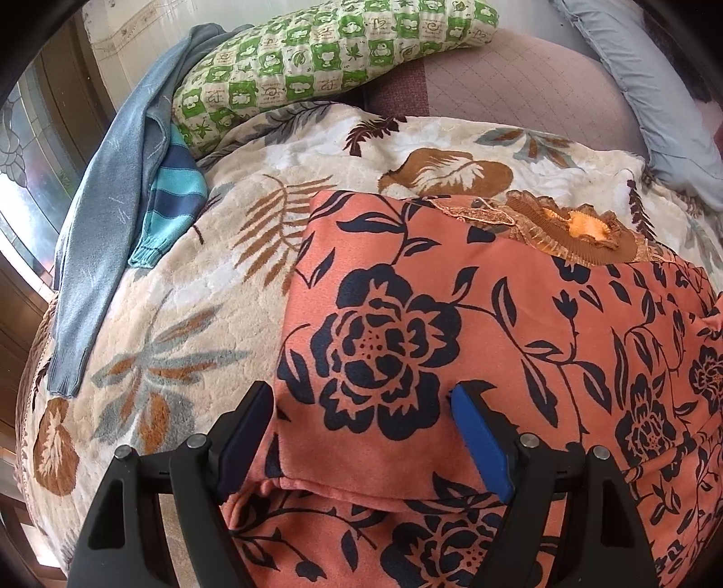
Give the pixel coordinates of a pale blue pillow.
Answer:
[655,91]

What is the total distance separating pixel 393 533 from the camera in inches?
3.66

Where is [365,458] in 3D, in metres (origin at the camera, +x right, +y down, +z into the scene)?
(0.002, 0.058, 0.099)

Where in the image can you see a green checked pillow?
(316, 59)

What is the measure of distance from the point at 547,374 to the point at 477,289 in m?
0.057

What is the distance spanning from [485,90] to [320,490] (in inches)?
19.81

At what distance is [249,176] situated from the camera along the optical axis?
0.899ft

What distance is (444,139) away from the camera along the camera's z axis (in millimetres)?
296

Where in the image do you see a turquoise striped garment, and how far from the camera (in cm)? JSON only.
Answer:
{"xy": [174, 195], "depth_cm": 26.7}

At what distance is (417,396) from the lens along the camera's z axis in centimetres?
11.0

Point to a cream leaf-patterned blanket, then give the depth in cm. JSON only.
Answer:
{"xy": [217, 290], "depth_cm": 19.4}

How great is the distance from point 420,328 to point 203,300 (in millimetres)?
164

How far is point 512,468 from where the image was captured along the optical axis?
0.062 metres

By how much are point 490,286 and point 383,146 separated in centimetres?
24.3

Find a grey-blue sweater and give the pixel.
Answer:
[109, 190]

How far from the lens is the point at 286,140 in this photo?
1.020 ft

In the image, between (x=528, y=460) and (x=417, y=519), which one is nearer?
(x=528, y=460)

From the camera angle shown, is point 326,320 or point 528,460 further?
point 326,320

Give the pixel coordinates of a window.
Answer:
(27, 149)

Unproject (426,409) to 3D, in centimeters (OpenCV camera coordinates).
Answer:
(2.7, 4.1, 10.7)

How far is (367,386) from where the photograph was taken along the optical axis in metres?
0.111

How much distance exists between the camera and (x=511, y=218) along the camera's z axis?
0.573 ft
